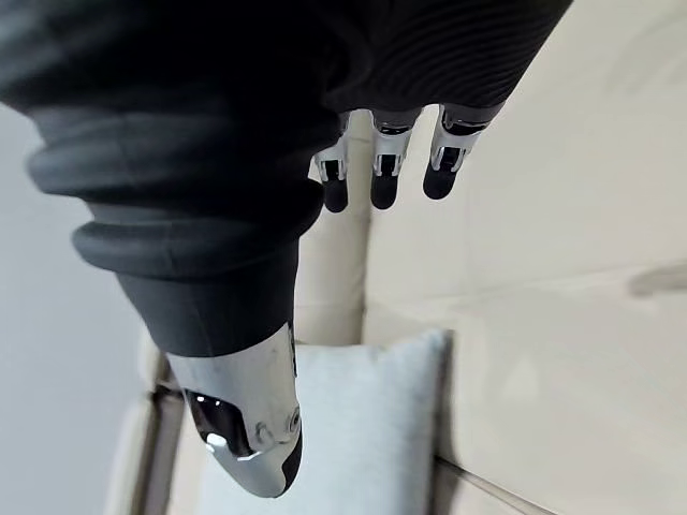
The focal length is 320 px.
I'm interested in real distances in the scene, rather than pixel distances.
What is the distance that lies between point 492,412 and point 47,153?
0.371 metres

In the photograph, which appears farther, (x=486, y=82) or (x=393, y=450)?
(x=393, y=450)

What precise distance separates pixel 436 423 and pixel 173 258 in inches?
15.62

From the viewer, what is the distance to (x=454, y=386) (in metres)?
0.364

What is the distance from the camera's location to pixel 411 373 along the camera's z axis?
39.6 cm

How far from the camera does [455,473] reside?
34.3cm

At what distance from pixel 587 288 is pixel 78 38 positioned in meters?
0.319

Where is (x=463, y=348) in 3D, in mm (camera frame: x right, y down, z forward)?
(144, 89, 366)

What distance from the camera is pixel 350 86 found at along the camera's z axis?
0.061m

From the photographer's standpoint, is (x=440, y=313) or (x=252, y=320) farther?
(x=440, y=313)

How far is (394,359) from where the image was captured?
1.363 ft

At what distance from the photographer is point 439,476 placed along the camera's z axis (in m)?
0.357

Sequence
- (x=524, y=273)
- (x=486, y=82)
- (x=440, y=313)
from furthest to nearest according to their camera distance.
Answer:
(x=440, y=313)
(x=524, y=273)
(x=486, y=82)

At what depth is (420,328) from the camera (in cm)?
43.4

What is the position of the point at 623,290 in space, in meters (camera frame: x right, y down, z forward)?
(0.207, 0.015, 0.232)

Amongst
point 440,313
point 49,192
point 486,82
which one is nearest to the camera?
point 49,192

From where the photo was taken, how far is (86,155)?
47mm

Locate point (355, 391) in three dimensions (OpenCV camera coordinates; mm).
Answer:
(27, 159, 423)

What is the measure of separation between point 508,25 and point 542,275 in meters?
0.287

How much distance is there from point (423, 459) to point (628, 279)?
0.889ft

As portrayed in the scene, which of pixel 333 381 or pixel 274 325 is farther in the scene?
pixel 333 381

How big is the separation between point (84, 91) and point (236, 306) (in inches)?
1.52

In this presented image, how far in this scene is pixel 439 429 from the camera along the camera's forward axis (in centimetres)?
37.1
